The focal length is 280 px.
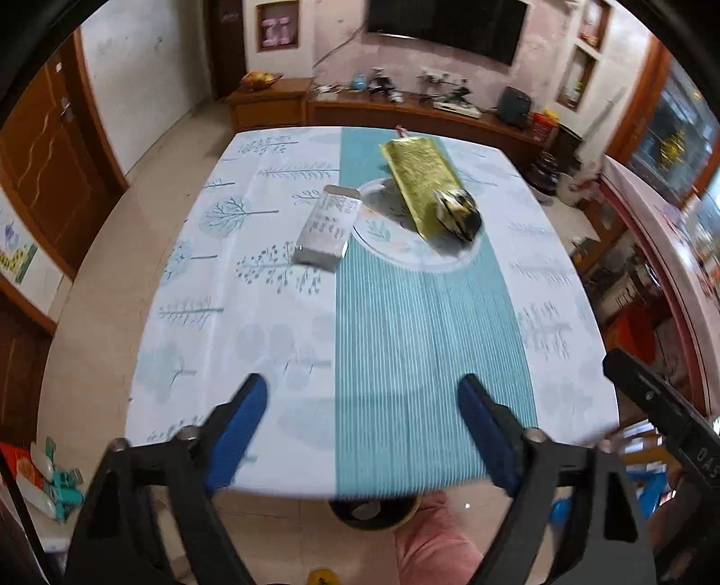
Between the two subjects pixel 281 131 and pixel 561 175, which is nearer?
pixel 281 131

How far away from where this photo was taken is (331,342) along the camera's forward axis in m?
0.29

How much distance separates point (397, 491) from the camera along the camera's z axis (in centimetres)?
21.8

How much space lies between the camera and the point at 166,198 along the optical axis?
4.539ft

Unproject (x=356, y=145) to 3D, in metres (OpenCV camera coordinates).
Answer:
(-0.005, -0.323, 0.496)

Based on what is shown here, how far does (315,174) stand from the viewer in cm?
43.4

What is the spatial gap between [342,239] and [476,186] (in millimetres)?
314

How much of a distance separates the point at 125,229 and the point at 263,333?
68.69 inches

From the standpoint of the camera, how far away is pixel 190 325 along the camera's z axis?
283mm

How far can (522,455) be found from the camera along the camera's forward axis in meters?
0.07

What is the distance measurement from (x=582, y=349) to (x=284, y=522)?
0.93 meters

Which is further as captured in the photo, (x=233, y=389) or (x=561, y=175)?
(x=561, y=175)

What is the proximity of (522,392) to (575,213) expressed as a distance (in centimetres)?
231.1

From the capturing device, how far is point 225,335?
0.28 m

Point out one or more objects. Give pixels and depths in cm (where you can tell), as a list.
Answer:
- silver packet (329, 225): 34.4 cm
- pink-clothed leg (432, 545)
- crumpled dark wrapper (459, 216): 33.5 cm
- round bin (374, 513): 60.1 cm
- yellow foil bag (419, 173): 36.1 cm

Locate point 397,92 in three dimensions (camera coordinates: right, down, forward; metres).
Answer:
(0.250, -1.382, 1.404)

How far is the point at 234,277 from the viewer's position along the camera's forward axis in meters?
0.32
